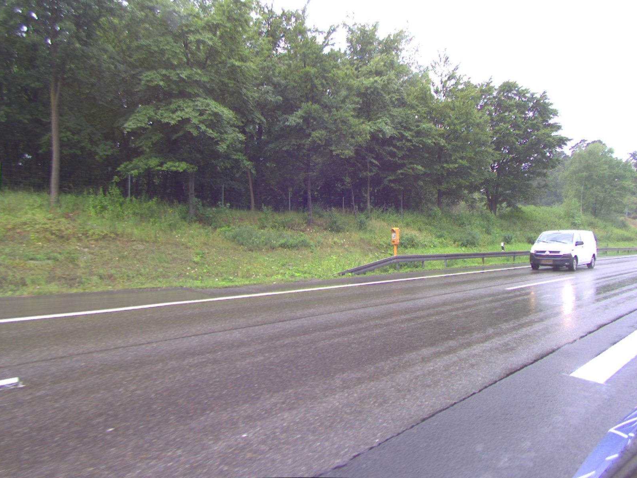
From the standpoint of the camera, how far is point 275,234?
18.8 m

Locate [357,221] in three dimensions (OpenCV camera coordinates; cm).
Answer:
(235, -102, 2406)

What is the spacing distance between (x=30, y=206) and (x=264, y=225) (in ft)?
32.1

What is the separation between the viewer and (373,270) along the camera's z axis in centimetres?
1731

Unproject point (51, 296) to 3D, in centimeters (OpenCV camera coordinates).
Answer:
(-702, 145, 1014)

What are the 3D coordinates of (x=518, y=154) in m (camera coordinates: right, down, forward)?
(19.71, -8.00, 39.66)

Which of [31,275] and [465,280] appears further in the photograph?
[465,280]

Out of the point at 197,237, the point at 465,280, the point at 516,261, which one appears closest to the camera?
the point at 465,280

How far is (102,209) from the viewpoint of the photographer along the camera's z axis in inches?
644

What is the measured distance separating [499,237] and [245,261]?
2359cm

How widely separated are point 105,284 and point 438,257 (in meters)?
15.3

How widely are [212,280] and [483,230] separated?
1062 inches

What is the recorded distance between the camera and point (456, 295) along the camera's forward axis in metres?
10.2

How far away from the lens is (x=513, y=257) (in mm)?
26968

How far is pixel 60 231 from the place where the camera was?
12.5 metres

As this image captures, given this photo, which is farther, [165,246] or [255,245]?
[255,245]

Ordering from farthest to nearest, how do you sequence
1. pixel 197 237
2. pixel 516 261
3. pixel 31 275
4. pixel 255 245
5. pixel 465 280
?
pixel 516 261, pixel 255 245, pixel 197 237, pixel 465 280, pixel 31 275

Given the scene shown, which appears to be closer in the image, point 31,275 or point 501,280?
point 31,275

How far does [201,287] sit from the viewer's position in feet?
39.6

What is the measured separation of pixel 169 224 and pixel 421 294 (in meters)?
10.7

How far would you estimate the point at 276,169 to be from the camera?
2587 centimetres

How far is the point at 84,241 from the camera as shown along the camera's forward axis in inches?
499

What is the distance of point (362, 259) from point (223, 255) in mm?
5856
